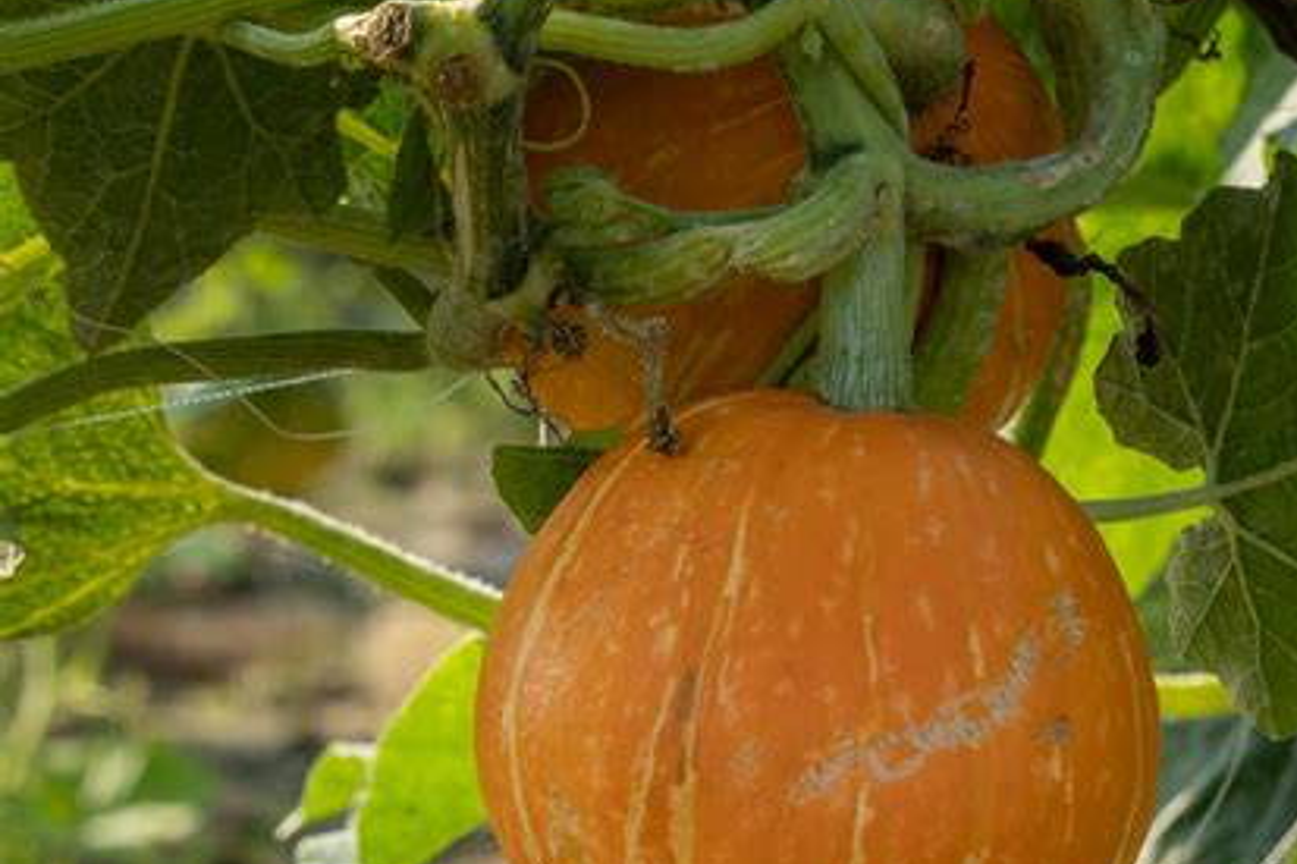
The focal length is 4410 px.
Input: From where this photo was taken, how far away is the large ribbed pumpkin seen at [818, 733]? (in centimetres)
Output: Approximately 107.7 centimetres
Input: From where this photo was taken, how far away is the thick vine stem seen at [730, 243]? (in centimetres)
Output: Approximately 109.7 centimetres
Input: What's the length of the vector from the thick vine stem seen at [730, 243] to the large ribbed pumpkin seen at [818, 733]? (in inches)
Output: Approximately 4.9 inches
